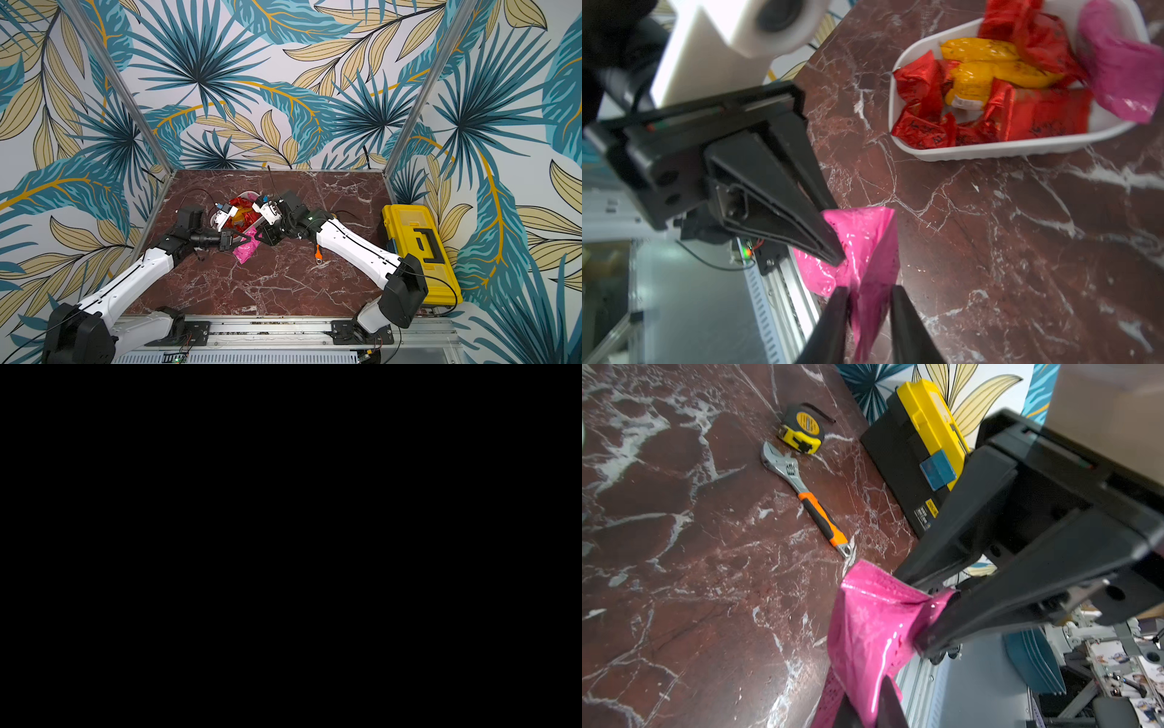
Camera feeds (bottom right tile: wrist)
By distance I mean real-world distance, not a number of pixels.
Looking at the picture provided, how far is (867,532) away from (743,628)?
0.280m

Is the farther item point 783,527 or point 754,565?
point 783,527

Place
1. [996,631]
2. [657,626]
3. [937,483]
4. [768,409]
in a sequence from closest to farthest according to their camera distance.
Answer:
[996,631], [657,626], [768,409], [937,483]

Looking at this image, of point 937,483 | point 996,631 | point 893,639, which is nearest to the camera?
point 893,639

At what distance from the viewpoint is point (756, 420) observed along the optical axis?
37.1cm

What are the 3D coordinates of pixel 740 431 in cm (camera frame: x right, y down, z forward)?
(-18.7, -15.2, 34.1)

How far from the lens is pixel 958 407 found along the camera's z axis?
24.82 inches

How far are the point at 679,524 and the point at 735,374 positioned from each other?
0.857 ft

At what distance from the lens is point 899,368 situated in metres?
0.644

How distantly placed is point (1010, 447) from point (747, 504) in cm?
29.7

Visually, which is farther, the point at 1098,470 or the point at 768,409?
the point at 768,409

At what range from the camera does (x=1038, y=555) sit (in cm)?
9.2

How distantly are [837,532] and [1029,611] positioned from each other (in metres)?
0.308

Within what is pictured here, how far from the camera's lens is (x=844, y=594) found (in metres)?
0.084

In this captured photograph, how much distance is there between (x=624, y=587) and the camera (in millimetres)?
197

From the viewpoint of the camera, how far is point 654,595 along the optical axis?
0.209m

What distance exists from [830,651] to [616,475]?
0.908ft

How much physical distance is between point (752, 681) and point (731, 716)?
0.030m

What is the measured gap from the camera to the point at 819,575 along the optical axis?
13.97 inches

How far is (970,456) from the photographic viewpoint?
126mm

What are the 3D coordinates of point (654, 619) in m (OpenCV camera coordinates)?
(-0.186, 0.058, 0.204)

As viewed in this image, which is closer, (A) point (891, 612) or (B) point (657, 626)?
(A) point (891, 612)

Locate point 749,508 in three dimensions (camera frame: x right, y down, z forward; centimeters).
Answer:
(-15.7, -4.5, 30.9)
